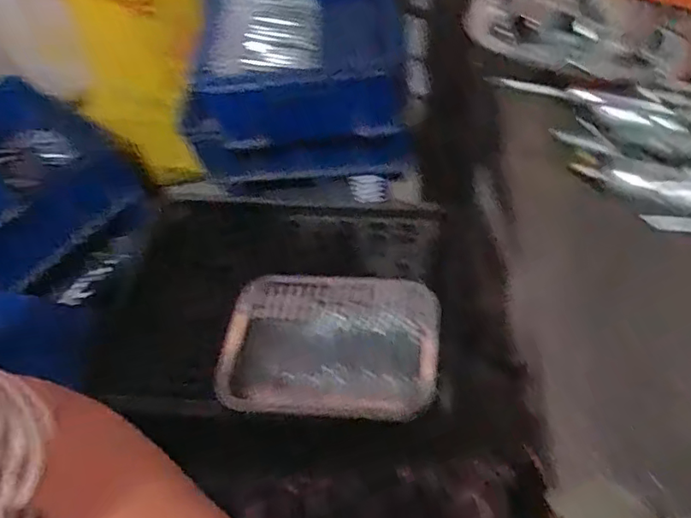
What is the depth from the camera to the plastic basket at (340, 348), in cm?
69.3
